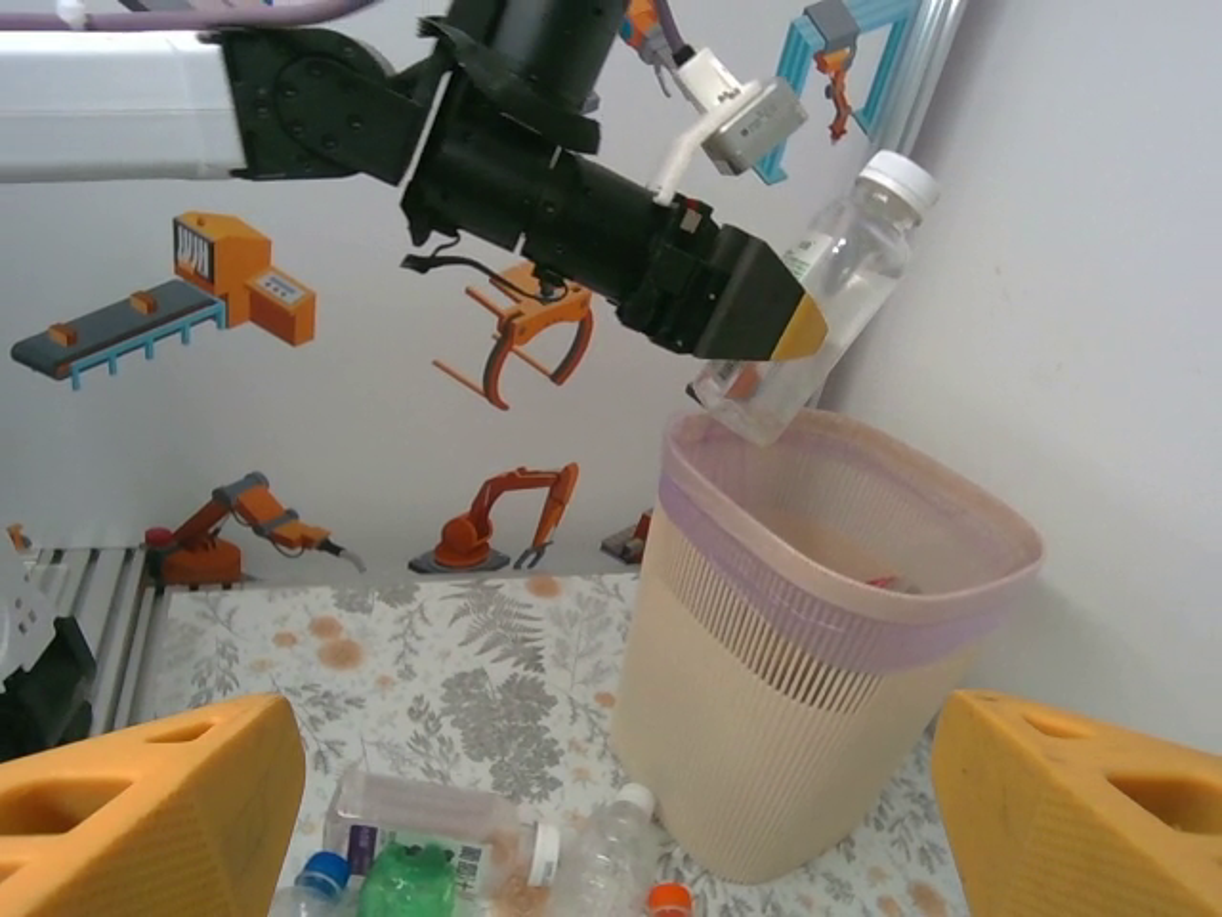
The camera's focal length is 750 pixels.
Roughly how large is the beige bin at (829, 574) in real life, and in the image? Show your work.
Real size ≈ 35.3 cm
Opposite edges: (649, 786), (894, 442)
Size in the image = √((894 - 649)² + (786 - 442)²) = 422 px
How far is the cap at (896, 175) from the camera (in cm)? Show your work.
Real size ≈ 3.9 cm
Opposite edges: (871, 159), (937, 201)
Size in the image = √((937 - 871)² + (201 - 159)²) = 78 px
Depth = focal length × real size / size in the image = 750 × 3.9 / 78 = 37.5 cm
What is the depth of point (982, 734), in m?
0.083
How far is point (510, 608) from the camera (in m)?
0.812
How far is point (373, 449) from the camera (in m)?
0.805
